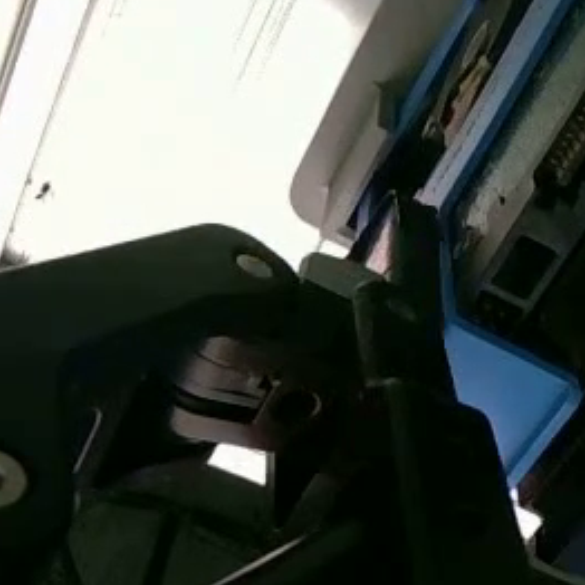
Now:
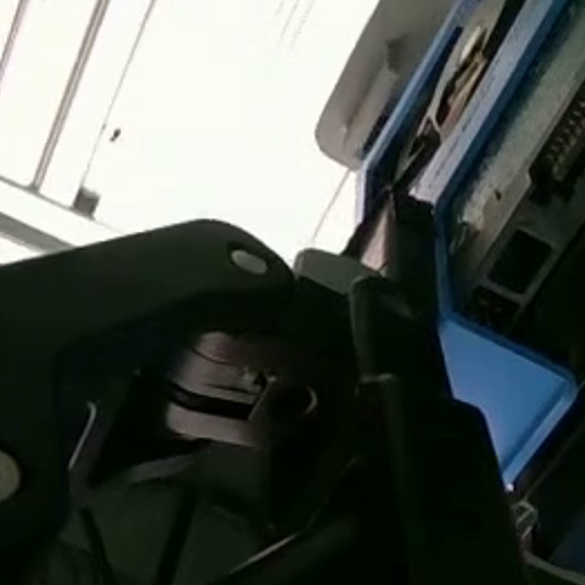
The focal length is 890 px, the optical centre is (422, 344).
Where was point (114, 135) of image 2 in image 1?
[42, 190]
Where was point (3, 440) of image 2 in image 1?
on the gripper
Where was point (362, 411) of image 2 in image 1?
on the gripper
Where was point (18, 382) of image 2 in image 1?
on the gripper
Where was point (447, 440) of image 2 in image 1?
on the gripper
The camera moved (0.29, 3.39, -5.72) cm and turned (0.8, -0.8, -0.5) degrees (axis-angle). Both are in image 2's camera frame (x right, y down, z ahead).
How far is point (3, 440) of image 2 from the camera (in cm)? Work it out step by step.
In image 1: it moves with the camera, so can't triangulate
Estimated depth ≈ 6.8 cm
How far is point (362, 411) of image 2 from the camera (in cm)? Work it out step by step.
In image 1: it moves with the camera, so can't triangulate
Estimated depth ≈ 9.3 cm
